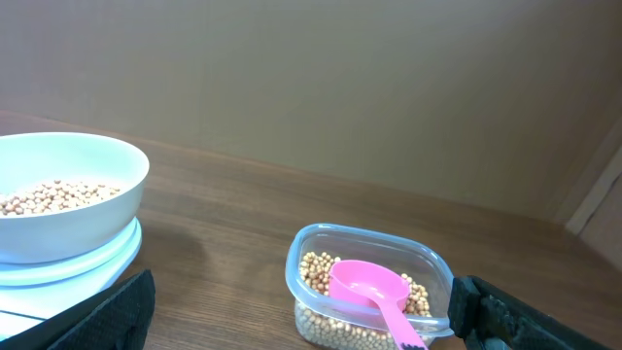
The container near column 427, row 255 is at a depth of 333 mm.
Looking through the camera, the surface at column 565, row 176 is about 613 mm away.
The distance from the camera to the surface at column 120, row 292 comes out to 77 mm.
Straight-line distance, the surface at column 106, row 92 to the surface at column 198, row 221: 369 mm.
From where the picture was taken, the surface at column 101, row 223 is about 266 mm away.
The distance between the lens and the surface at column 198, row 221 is 426 mm.
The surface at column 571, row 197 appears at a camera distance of 631 mm.
